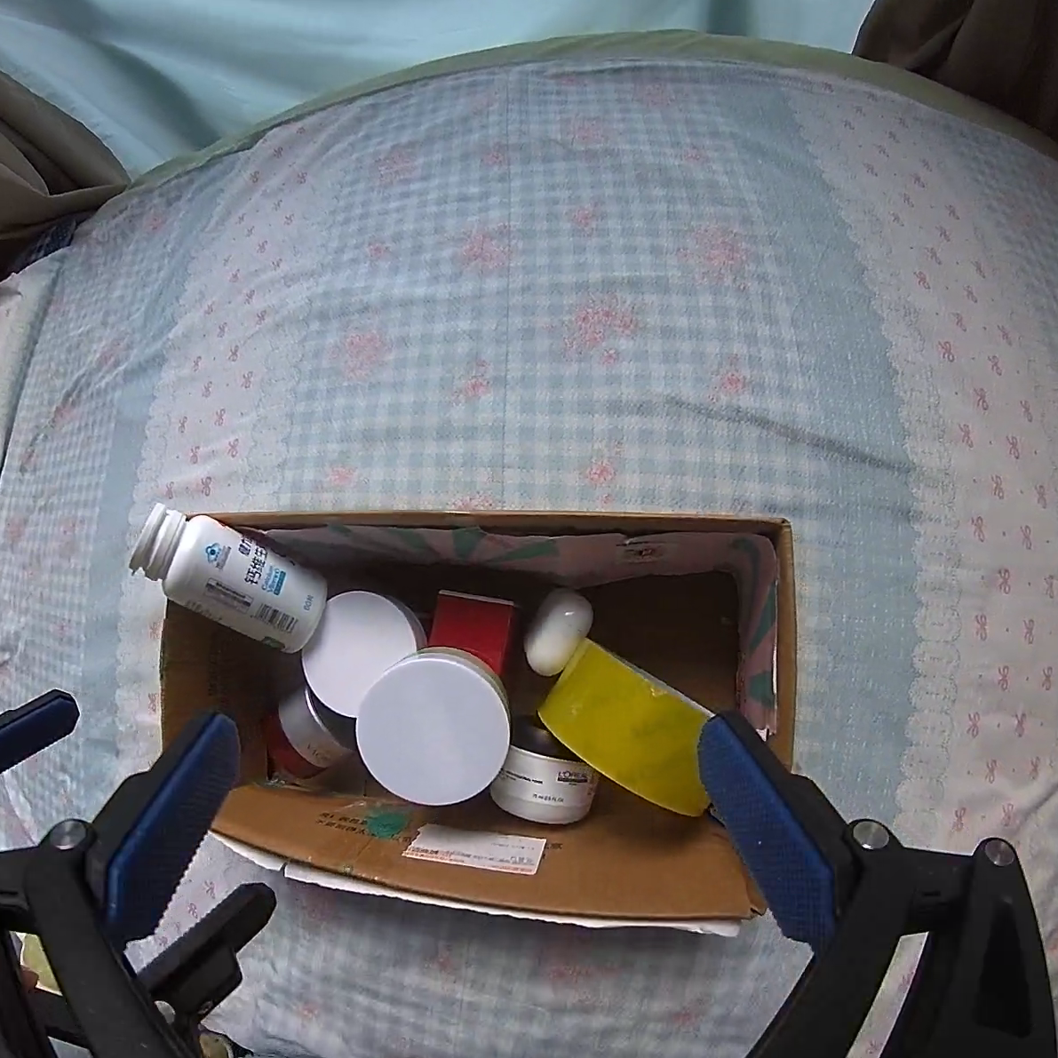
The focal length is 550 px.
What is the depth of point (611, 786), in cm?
27.5
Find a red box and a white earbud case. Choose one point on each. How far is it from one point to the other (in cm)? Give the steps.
Red box: at (473, 626), depth ≈ 28.1 cm
White earbud case: at (556, 629), depth ≈ 25.6 cm
Gap across the image ≈ 3.9 cm
Depth gap = 28.1 - 25.6 = 2.5 cm
Total distance = sqrt(gap across the image^2 + depth gap^2) = sqrt(3.9^2 + 2.5^2) = 4.6 cm
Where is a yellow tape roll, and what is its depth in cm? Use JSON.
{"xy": [628, 736], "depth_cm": 20.0}
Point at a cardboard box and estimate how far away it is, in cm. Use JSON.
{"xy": [607, 879], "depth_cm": 20.8}
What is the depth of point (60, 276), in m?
0.584
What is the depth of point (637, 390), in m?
0.305
